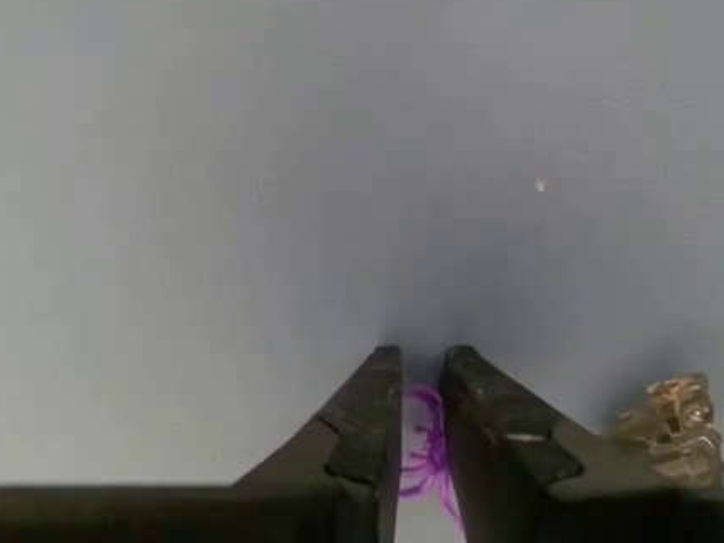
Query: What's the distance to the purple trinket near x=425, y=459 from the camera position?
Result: About 10.9 cm
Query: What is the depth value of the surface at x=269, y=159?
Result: About 9.1 cm
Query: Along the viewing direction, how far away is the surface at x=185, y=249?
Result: About 9.7 cm
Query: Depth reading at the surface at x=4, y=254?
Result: About 9.8 cm
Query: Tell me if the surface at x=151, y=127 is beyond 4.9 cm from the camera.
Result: Yes
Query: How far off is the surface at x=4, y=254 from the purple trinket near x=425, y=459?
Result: About 8.7 cm
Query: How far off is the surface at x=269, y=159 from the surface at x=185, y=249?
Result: About 2.2 cm
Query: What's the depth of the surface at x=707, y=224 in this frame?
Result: About 9.2 cm
